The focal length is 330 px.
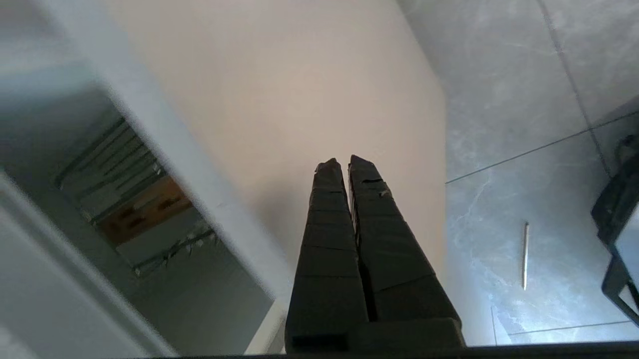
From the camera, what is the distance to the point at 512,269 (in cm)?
97.9

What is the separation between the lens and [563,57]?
0.683 m

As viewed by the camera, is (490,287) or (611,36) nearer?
(611,36)

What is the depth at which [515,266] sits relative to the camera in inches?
38.21

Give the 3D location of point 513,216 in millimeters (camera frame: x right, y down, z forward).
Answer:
(546, 90, 892)

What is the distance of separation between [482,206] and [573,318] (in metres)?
0.502

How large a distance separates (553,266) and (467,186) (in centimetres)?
36.6

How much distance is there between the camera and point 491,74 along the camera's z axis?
0.739 metres

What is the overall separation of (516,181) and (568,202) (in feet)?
0.467

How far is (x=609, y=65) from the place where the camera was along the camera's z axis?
0.668 meters

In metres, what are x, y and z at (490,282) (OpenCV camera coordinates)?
(0.553, 0.314, 1.026)

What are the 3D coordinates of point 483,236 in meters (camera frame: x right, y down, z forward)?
(0.490, 0.153, 0.949)

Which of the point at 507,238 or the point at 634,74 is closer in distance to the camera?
the point at 634,74

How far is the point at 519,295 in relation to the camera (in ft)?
3.326

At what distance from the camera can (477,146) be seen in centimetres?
82.6

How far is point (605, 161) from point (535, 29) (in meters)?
0.358

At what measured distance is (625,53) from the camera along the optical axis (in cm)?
65.1

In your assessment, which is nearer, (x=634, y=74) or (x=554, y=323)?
(x=634, y=74)

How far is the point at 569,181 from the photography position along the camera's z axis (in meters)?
0.802

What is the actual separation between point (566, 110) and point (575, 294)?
0.583 metres

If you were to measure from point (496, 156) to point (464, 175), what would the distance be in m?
0.093
